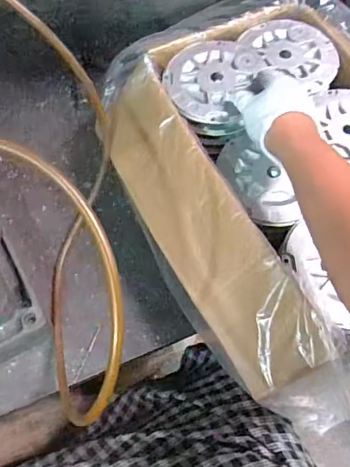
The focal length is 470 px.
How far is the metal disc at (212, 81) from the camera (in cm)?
60.8
